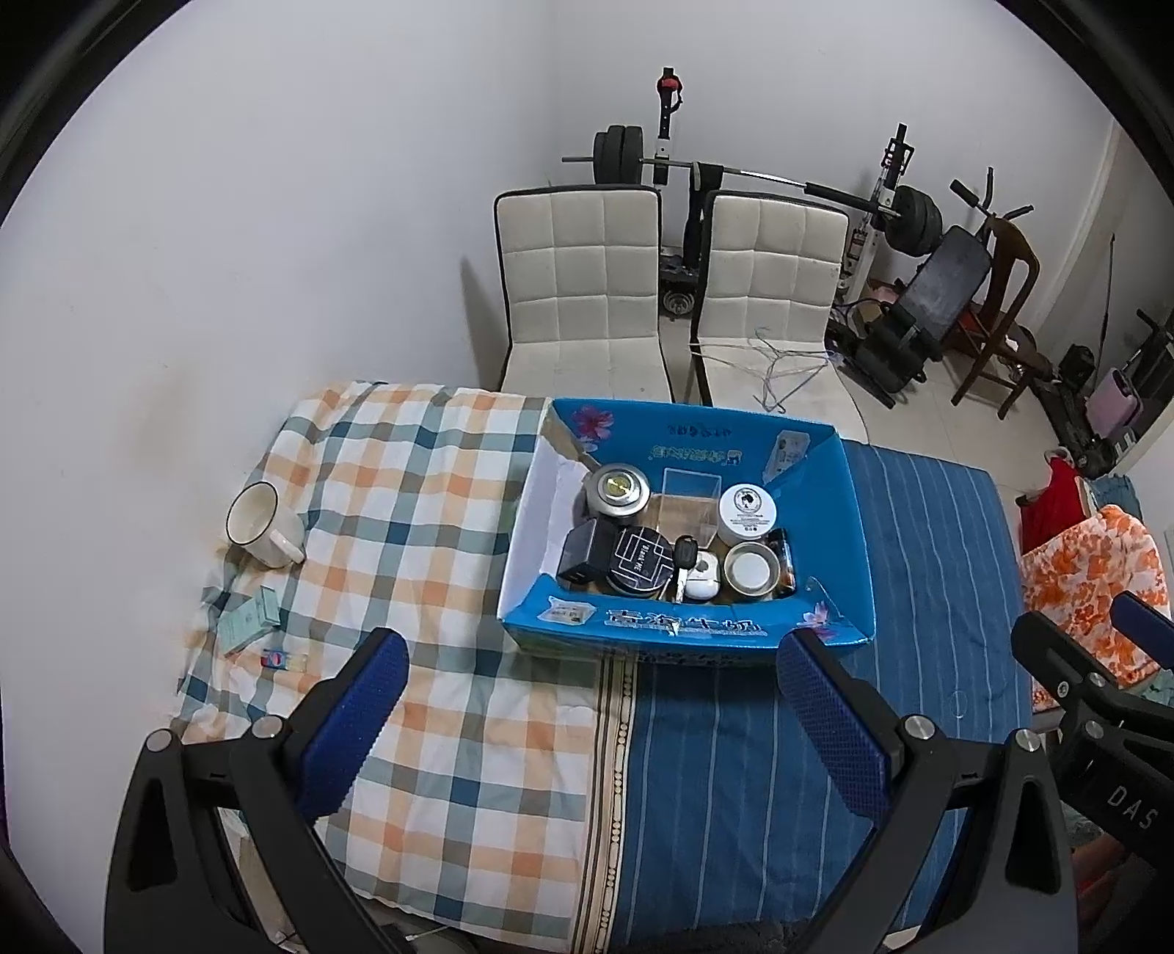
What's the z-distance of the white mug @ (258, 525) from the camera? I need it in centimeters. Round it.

48

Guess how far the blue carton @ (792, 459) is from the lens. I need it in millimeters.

492

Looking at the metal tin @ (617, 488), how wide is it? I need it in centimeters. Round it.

7

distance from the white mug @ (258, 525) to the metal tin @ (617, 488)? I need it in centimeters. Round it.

47

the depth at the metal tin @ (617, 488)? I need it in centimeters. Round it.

49

